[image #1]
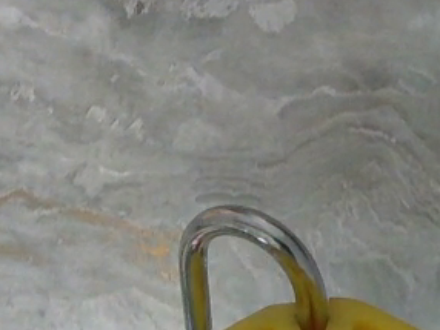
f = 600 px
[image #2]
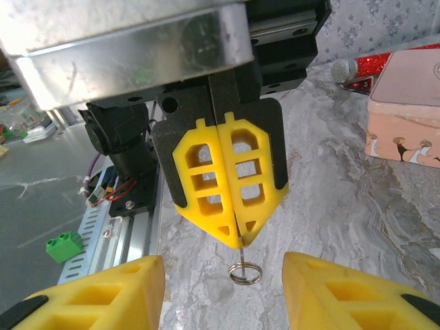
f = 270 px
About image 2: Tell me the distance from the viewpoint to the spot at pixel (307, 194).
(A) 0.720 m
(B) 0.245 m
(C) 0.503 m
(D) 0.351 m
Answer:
(D) 0.351 m
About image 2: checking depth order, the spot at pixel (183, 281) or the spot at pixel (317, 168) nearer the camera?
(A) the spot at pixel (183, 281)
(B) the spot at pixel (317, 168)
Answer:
(A) the spot at pixel (183, 281)
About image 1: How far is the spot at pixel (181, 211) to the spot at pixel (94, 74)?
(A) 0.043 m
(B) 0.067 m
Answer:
(A) 0.043 m
